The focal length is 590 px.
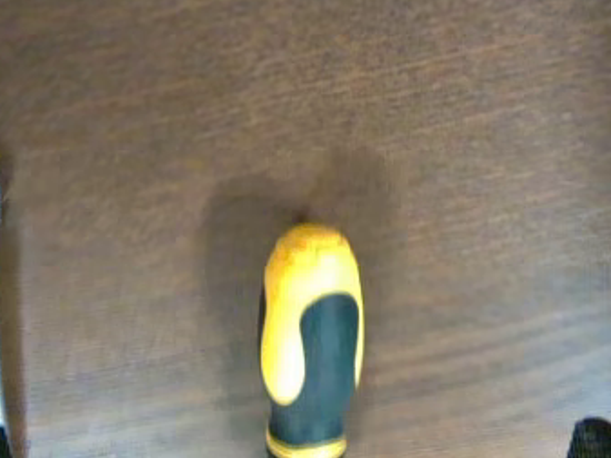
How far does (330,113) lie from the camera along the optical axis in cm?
17.7

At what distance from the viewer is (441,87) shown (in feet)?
0.570

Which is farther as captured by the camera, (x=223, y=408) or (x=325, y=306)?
(x=223, y=408)

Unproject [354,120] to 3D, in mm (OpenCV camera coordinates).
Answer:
(14, -32, 177)

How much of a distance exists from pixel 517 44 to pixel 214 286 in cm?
11.6

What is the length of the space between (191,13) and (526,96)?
10.1 centimetres

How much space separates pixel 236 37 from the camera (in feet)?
0.573

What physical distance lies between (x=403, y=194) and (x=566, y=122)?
0.051m

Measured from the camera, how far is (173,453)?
19.8 centimetres

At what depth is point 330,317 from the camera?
15.7cm

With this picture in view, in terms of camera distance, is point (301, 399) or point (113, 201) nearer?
point (301, 399)

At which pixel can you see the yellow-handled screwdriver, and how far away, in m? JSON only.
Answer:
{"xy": [310, 344], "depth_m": 0.158}

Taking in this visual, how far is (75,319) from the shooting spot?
192 mm

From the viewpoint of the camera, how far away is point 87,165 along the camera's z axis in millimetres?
183

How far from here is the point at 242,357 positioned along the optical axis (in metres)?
0.191

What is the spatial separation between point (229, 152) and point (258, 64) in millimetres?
28

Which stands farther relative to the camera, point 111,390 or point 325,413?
point 111,390

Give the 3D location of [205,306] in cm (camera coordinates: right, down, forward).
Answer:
(-3.2, 2.5, 18.9)
